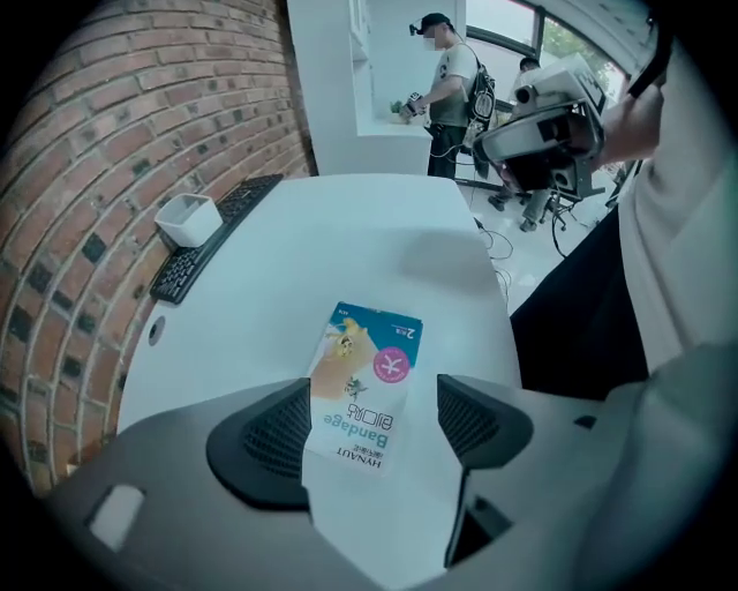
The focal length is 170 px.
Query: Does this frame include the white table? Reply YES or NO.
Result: YES
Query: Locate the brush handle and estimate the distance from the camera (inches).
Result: I can't spot any brush handle.
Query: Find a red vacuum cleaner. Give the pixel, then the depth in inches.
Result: No red vacuum cleaner in view, so I can't say.
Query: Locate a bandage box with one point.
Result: (367, 375)
